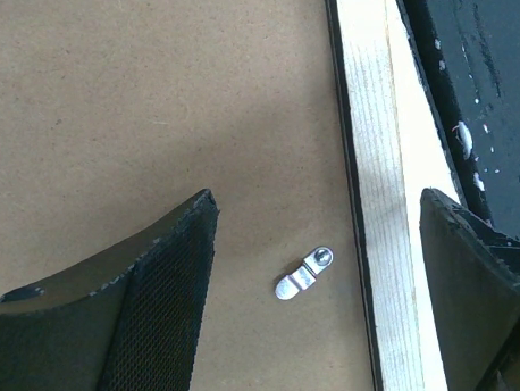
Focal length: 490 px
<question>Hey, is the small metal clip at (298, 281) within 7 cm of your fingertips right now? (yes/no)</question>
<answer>yes</answer>
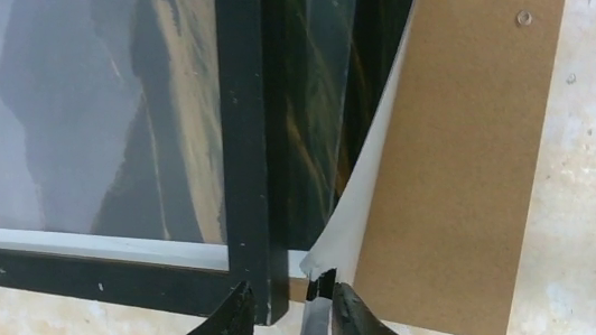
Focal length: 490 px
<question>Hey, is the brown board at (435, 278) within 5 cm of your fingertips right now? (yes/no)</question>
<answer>no</answer>
